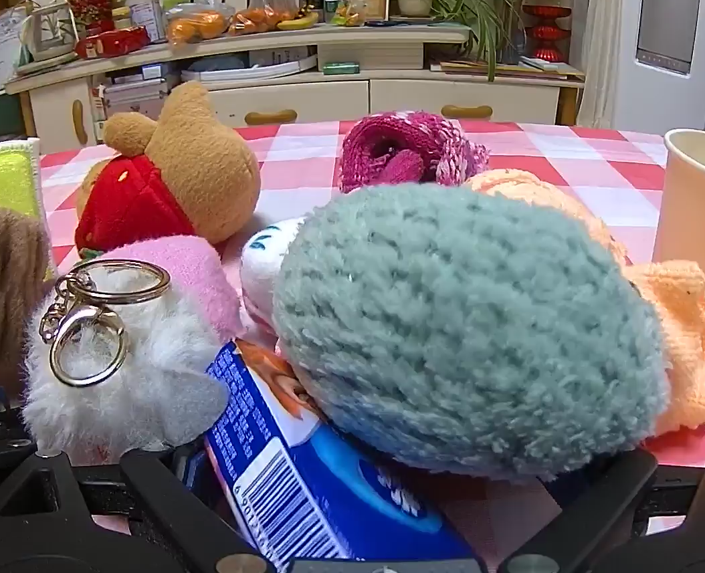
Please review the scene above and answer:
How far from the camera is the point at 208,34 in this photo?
4.071 feet

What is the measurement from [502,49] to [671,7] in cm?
52.6

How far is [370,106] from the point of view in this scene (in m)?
1.33

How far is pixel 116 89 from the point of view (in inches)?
51.55

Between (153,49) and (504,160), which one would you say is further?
(153,49)

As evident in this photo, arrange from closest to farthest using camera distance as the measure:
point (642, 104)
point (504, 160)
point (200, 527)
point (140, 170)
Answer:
1. point (200, 527)
2. point (140, 170)
3. point (504, 160)
4. point (642, 104)

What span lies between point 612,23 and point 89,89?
155.9 centimetres

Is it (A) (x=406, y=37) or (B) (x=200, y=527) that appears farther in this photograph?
(A) (x=406, y=37)

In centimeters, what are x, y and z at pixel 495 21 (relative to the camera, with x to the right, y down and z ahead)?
(39.9, -77.2, 125.3)

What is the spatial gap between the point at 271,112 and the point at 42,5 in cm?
113.2

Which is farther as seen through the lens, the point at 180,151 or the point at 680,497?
the point at 180,151

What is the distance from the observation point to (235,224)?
1.018ft

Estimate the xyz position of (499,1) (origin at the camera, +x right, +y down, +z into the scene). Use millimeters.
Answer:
(410, -834, 1232)

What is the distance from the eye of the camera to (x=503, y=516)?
0.15 metres

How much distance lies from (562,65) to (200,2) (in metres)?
1.18

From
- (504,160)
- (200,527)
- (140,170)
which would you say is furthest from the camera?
(504,160)

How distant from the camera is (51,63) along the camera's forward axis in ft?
4.34

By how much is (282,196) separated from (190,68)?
1228 millimetres

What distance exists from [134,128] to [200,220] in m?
0.07

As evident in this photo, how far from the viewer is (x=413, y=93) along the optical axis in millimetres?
1311

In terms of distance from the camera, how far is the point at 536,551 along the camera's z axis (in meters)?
0.06

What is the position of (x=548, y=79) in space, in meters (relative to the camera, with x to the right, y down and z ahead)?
(0.551, -0.601, 1.264)

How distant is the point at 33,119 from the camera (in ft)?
4.65
